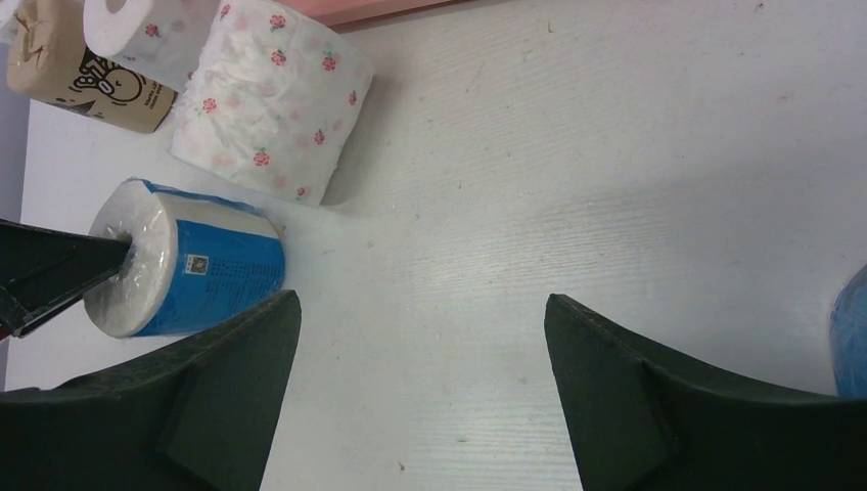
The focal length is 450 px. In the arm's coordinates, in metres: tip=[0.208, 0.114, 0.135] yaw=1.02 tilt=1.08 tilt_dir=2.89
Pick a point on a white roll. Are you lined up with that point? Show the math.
White roll: pixel (142, 33)
Spot straight below the gripper: (534, 300)
Error right in the picture: about -0.257 m
Error up in the picture: about 0.194 m
Picture right, in the arm's axes = (cos(yaw), sin(yaw)) = (cos(1.02), sin(1.02)) = (0.523, 0.852)
Picture up, in the arm's axes = (-sin(yaw), cos(yaw)) = (-0.852, 0.523)
Move = error right * picture right + error up * picture up = -0.257 * (0.523, 0.852) + 0.194 * (-0.852, 0.523) = (-0.300, -0.118) m
New position = tip + move = (0.208, 0.114) + (-0.300, -0.118) = (-0.092, -0.004) m
Length of the move = sqrt((-0.300)^2 + (-0.118)^2) = 0.322 m
Lined up (within 0.02 m)? 0.322 >= 0.02, so no
